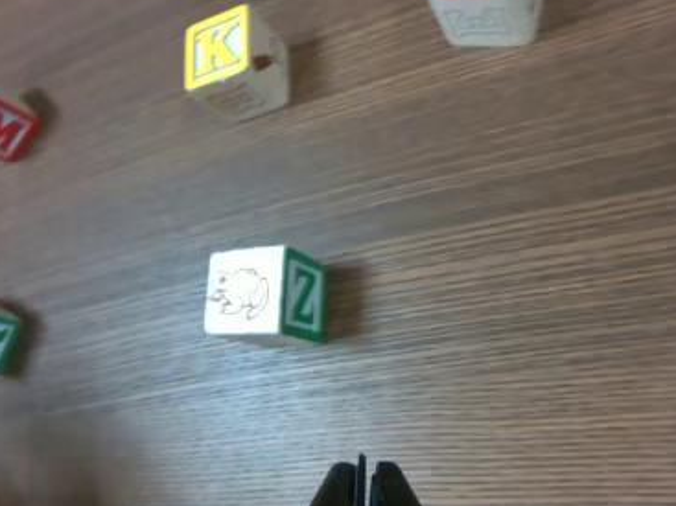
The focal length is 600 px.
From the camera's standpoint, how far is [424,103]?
0.225 m

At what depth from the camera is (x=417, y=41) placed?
9.21 inches

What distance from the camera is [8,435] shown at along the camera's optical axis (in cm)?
28.0

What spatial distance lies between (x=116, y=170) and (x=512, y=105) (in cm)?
18.8

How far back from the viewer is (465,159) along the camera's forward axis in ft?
0.695

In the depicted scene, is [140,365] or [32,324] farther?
[32,324]

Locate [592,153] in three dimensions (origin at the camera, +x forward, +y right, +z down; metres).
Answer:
(0.192, 0.083, -0.032)

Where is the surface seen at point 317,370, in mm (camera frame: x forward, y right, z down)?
(216, -7, 43)

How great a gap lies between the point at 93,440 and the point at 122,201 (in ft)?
0.355

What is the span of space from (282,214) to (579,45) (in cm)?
12.5

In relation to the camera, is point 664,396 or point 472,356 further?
point 472,356

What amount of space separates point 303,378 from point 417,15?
14.8 centimetres

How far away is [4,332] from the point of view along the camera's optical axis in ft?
0.947

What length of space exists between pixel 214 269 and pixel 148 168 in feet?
0.326

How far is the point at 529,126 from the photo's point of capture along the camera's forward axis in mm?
204

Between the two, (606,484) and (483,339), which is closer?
(606,484)

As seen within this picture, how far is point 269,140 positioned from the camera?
25.5cm

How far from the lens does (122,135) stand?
298mm

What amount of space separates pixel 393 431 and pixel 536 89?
0.419ft

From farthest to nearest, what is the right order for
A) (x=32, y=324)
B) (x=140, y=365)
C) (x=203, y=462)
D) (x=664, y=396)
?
(x=32, y=324)
(x=140, y=365)
(x=203, y=462)
(x=664, y=396)

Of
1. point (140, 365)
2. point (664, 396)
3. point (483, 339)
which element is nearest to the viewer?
point (664, 396)

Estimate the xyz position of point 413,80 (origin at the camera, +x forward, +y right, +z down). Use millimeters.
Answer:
(230, 29, -66)

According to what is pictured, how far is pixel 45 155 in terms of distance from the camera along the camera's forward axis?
322 mm
